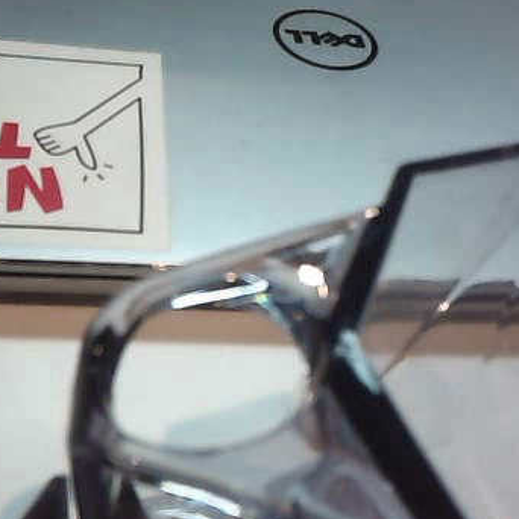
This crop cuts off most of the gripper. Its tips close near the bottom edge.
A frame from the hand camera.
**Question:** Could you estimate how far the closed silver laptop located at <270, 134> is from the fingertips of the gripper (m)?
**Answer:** 0.149m

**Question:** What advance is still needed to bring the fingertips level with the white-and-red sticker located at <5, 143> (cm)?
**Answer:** 12.4cm

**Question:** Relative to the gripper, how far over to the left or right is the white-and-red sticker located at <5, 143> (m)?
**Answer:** left 0.038m

